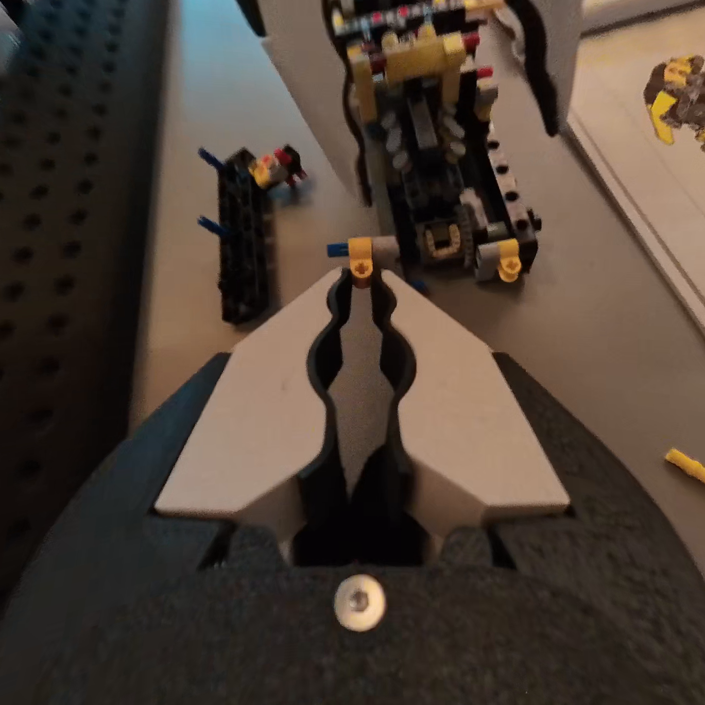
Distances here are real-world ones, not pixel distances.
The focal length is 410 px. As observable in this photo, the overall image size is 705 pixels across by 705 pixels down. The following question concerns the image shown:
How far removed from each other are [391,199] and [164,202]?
0.453 feet

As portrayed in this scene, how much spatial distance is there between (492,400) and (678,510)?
0.116 metres

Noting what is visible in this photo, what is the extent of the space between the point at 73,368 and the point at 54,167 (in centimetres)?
13.8

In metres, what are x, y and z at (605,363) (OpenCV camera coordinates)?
(0.105, 0.003, 0.168)

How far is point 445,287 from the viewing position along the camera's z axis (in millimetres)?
193

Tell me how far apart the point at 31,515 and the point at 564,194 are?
0.886ft

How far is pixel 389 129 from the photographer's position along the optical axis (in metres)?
0.185

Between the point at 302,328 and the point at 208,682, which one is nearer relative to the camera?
the point at 208,682

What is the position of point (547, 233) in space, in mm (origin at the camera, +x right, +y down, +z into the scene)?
(96, -59, 194)

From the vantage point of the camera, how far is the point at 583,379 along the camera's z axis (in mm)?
167

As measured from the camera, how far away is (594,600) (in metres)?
0.055

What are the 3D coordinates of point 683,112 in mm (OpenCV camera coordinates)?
(175, -128, 201)

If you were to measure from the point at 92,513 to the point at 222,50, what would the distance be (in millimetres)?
341

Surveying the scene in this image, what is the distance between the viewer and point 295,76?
0.410 ft

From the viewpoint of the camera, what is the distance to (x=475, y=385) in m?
0.086

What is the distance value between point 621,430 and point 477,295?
0.256 ft

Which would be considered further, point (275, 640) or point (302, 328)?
point (302, 328)

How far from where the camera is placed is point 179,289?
0.220 metres

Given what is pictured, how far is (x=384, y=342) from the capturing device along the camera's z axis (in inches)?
4.28

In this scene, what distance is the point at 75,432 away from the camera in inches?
7.09
